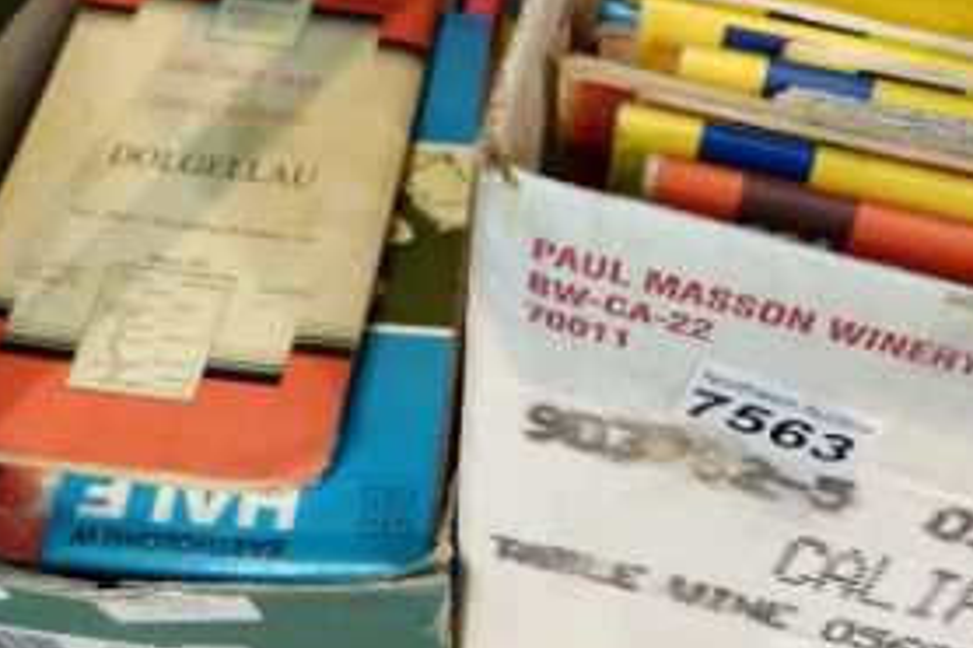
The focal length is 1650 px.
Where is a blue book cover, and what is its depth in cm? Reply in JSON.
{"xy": [372, 432], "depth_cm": 51.5}
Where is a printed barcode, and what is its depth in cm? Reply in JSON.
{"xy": [12, 642], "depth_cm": 52.6}
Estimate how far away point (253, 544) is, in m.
0.494
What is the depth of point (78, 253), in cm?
53.3
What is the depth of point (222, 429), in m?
0.502
